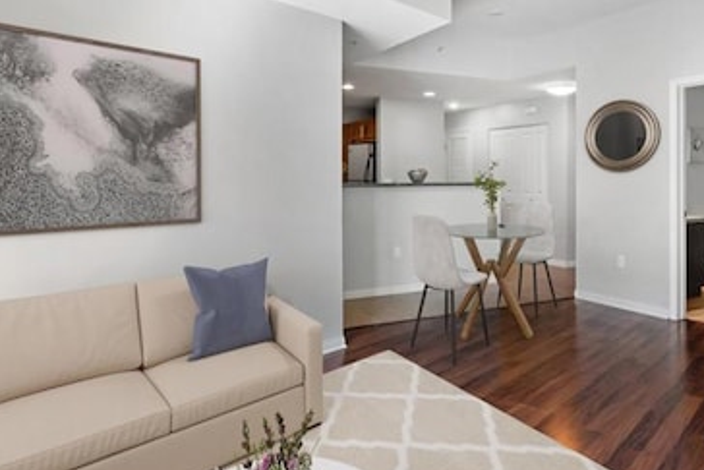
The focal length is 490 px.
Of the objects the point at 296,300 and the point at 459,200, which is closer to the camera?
the point at 296,300

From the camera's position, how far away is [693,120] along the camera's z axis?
4.79 m

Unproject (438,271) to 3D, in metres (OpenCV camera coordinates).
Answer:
(0.63, 0.24, 3.43)

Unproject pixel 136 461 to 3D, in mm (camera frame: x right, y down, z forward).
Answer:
(-756, 801, 1999)

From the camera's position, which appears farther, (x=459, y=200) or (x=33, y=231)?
(x=459, y=200)

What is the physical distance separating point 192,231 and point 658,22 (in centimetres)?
399

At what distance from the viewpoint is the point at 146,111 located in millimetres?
2710

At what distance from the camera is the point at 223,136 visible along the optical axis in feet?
9.90

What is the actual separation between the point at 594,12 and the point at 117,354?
4438mm

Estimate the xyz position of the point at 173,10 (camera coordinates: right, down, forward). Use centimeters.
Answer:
(-98, -127, 274)

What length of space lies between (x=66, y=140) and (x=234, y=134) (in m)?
0.87

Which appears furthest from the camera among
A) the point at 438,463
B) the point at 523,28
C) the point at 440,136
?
the point at 440,136

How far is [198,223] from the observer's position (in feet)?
9.77

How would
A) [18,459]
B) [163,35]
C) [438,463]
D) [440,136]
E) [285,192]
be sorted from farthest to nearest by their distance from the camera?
1. [440,136]
2. [285,192]
3. [163,35]
4. [438,463]
5. [18,459]

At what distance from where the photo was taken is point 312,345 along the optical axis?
241cm

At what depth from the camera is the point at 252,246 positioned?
3209mm

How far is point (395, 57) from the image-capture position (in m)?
4.92

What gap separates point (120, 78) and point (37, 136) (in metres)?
0.47

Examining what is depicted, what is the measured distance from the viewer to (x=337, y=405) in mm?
2721

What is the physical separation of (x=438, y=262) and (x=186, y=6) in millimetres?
2241

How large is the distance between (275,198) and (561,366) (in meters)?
2.14

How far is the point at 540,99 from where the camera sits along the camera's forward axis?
6423mm
